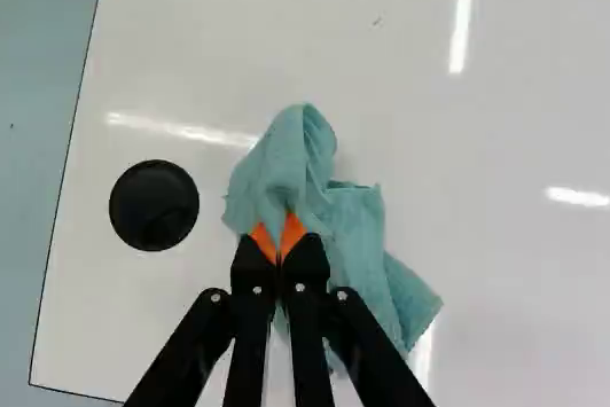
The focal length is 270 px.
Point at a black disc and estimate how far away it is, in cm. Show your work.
Location: (154, 205)
Endpoints: (154, 159), (154, 251)
Apparent size = 251 − 159 = 92 px
Real size ≈ 8.6 cm
Distance from the camera = focal length × real size ÷ apparent size = 270 × 8.6 ÷ 92 = 25.2 cm
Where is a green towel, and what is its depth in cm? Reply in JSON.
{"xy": [358, 225], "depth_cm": 22.0}
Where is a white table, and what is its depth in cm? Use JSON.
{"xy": [243, 7], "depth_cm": 28.0}
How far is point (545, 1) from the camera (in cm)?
28.5
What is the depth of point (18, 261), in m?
1.033
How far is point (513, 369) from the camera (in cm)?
24.9
